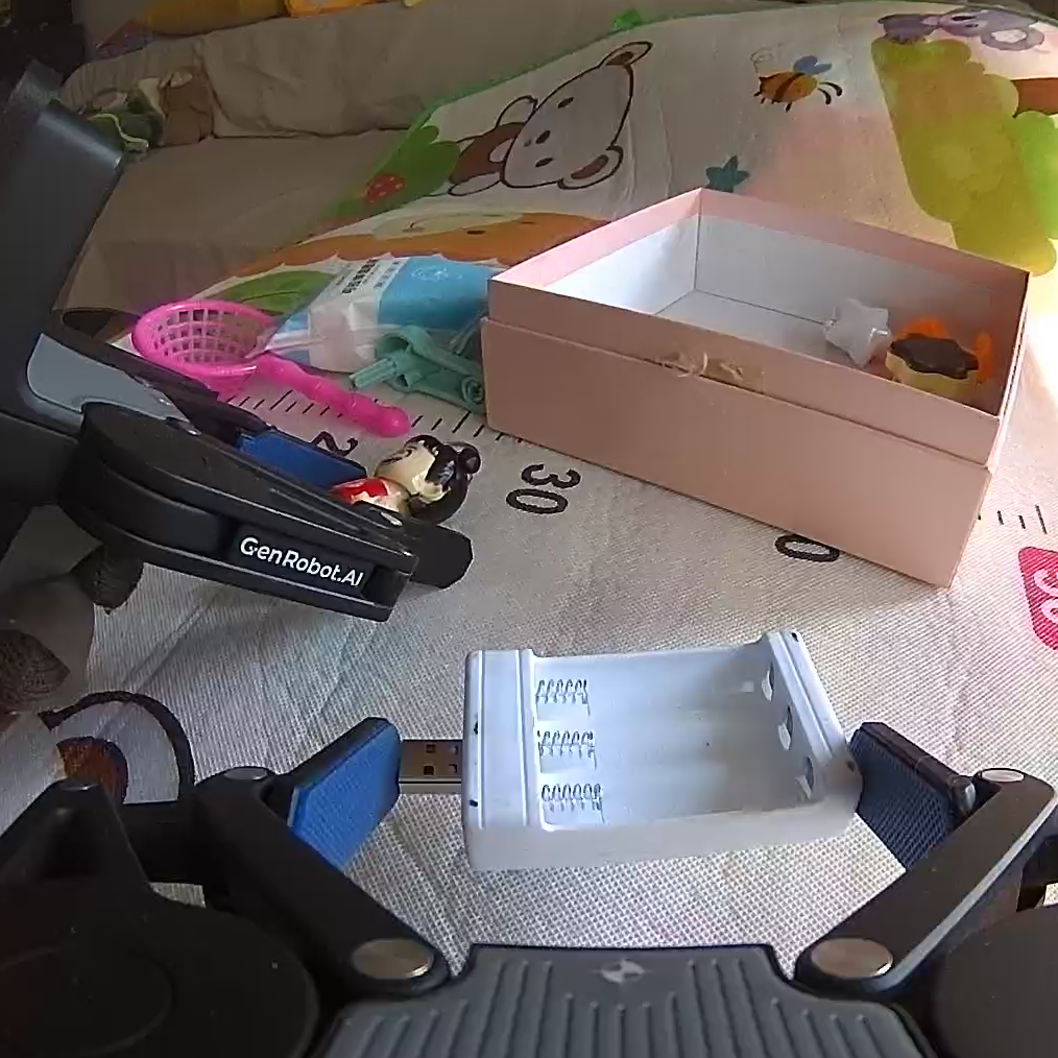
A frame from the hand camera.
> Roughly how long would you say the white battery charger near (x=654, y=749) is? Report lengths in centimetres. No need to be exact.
Roughly 7 cm.
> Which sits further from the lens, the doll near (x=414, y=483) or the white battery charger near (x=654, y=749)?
My answer is the doll.
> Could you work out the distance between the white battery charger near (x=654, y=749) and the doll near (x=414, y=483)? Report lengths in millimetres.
My estimate is 158 mm.
